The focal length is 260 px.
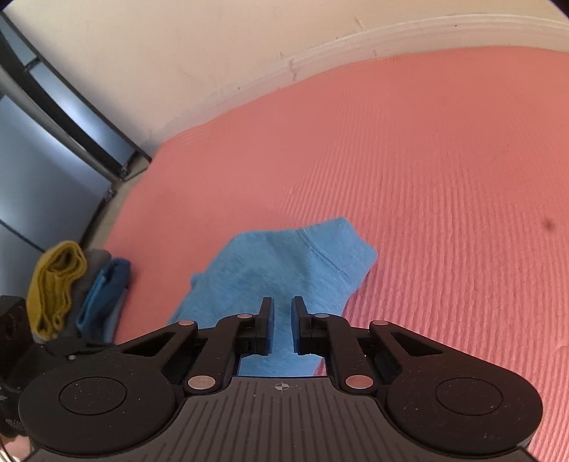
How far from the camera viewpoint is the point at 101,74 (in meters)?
0.54

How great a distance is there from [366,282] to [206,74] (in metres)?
0.59

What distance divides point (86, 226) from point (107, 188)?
191 mm

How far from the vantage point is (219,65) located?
0.50 metres

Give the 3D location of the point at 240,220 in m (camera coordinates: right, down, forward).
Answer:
(-0.058, -0.037, 0.365)

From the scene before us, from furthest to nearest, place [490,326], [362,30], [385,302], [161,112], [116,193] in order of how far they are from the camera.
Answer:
[116,193], [161,112], [362,30], [385,302], [490,326]

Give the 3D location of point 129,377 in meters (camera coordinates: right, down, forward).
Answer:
(-0.040, 0.034, 0.055)

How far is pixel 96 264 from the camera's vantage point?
436 millimetres

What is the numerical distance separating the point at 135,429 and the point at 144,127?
935mm

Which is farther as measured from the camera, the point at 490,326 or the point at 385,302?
the point at 385,302

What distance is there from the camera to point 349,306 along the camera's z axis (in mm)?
229

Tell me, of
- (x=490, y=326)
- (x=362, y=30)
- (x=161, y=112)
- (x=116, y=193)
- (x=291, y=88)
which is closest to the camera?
(x=490, y=326)

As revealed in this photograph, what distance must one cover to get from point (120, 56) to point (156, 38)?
14.7 cm

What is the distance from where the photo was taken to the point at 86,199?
2.964ft

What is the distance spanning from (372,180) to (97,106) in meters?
0.94

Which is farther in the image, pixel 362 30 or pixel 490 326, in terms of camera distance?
pixel 362 30

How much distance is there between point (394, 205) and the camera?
0.24 metres

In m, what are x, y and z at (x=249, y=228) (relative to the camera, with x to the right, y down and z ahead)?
(-0.043, -0.024, 0.347)

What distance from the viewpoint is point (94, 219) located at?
945 millimetres

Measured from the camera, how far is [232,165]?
45.2cm

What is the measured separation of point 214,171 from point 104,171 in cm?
82.7

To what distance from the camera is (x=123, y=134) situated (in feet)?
2.42
